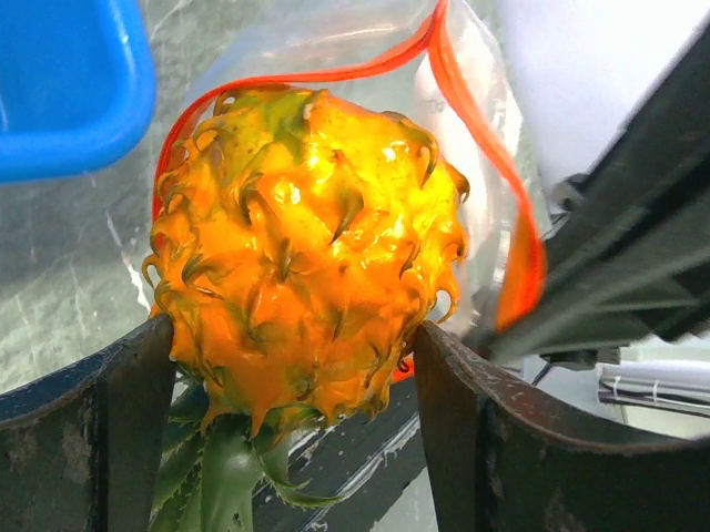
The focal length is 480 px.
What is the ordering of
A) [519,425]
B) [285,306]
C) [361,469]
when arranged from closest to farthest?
1. [519,425]
2. [285,306]
3. [361,469]

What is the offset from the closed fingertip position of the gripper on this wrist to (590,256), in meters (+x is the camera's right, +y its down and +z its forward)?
(0.090, -0.021, 0.004)

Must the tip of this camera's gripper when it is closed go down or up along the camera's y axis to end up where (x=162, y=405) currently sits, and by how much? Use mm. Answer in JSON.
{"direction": "down", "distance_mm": 18}

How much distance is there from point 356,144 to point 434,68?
4.2 cm

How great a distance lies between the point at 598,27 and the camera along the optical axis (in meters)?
0.652

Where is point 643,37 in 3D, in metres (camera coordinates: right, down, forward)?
(0.361, -0.287, 0.625)

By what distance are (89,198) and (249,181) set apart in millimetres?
222

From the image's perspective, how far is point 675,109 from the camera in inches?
5.73

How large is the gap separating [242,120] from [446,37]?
0.066m

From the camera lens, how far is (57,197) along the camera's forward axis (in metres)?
0.274

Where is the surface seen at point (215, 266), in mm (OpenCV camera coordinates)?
(-34, 0, 116)

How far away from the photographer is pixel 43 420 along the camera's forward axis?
0.225 feet

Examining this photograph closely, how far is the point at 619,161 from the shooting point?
0.154 m

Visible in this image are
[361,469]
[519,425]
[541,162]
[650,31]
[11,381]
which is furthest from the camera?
[541,162]

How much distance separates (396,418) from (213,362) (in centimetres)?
37.6

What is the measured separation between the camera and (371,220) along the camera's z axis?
0.120 m

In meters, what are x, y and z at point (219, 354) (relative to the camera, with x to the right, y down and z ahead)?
(-0.034, 0.022, 0.118)

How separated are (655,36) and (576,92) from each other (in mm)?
108

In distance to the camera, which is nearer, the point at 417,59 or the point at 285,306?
the point at 285,306

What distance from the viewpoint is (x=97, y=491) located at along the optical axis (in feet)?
0.279

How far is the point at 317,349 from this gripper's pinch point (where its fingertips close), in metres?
0.030

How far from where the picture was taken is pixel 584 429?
0.069 metres

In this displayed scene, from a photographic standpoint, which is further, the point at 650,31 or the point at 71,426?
the point at 650,31

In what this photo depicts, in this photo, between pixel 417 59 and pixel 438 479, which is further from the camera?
pixel 417 59

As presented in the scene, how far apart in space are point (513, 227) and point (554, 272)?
0.019 metres

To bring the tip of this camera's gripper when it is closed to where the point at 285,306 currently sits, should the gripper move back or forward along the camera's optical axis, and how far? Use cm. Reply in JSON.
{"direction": "back", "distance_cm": 3.3}

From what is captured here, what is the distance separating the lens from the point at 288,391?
4.73 inches
